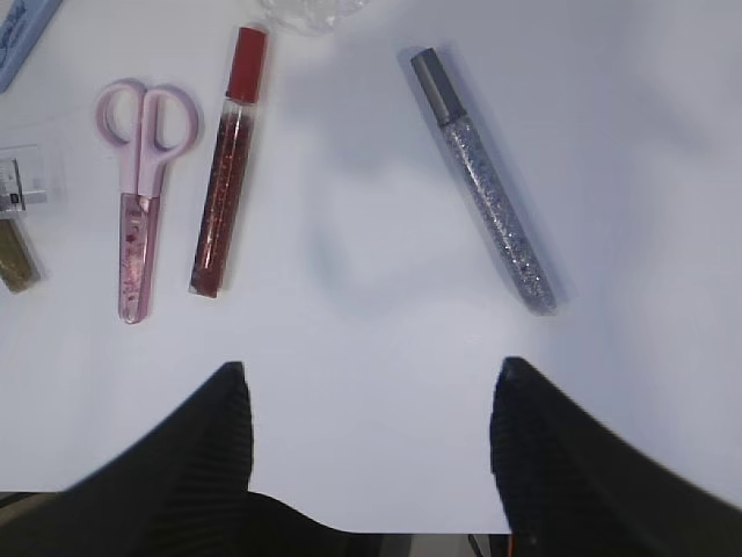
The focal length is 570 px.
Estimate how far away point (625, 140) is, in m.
0.248
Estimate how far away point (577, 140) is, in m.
0.252
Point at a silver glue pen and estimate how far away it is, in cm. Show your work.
Location: (486, 194)
Opposite edges: (421, 52), (545, 312)
Apparent size = sqrt((545 - 421)^2 + (312 - 52)^2) = 288 px
True size: about 12.8 cm
Distance from the camera = focal length * true size / apparent size = 570 * 12.8 / 288 = 25.3 cm
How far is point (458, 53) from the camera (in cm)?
25.4
